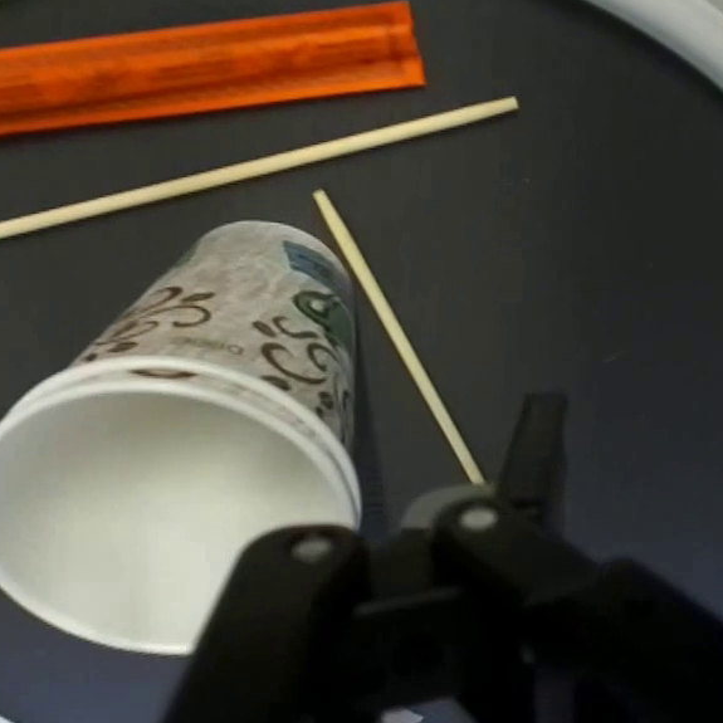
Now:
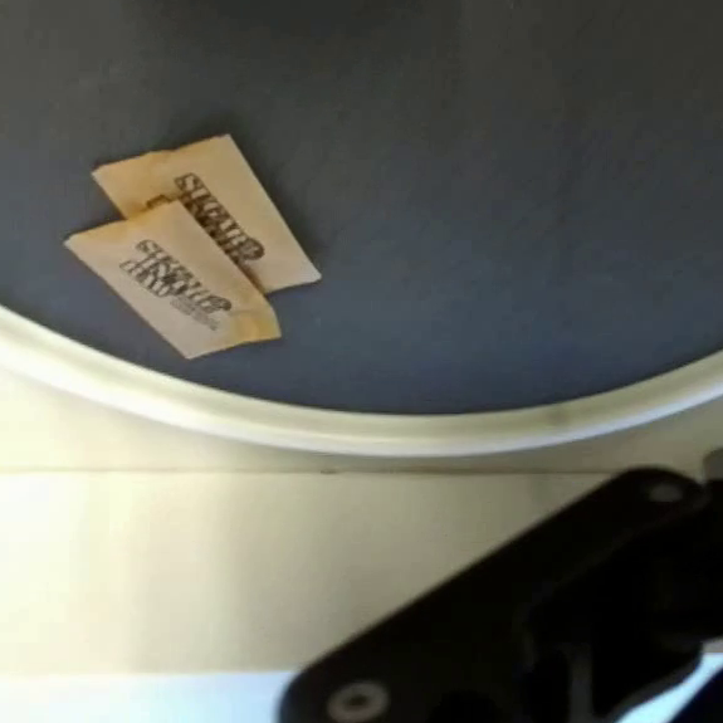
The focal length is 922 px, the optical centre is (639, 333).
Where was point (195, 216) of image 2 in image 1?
hidden
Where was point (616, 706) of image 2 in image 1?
on the gripper
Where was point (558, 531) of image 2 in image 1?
on the gripper
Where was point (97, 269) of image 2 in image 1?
out of view
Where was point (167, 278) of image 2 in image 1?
out of view
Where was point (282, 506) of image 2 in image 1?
out of view
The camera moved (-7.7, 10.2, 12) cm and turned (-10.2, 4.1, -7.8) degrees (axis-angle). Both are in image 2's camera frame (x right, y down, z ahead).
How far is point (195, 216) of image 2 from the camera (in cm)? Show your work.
Same point in image 1: hidden, so can't triangulate
Depth by eye ≈ 30.9 cm
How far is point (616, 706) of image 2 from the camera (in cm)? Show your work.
Same point in image 1: it moves with the camera, so can't triangulate
Depth by eye ≈ 11.4 cm
